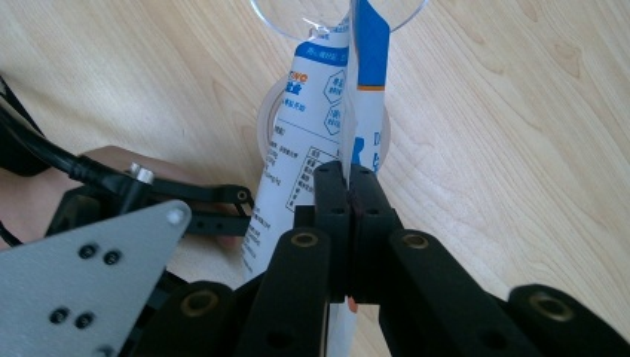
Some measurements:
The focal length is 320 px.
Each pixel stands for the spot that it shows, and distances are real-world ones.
The segment joining the point at (446,106) and the point at (589,161) has a length of 5.9 inches.
The actual distance between the point at (629,223) and the point at (575,88) is close to 5.5 inches.
From the look of it, the point at (147,308) is 6.4 inches from the camera.
